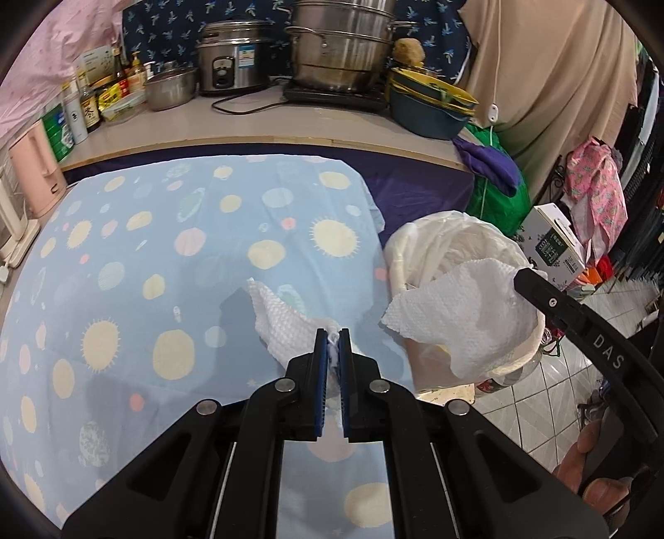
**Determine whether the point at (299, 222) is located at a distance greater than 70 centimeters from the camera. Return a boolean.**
False

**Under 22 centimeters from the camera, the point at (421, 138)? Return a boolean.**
False

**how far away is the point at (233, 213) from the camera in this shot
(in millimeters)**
332 millimeters

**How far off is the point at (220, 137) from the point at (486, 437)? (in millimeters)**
553 millimeters

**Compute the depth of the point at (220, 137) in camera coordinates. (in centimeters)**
42.4 centimeters

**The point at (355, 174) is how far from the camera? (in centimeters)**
45.0 centimeters

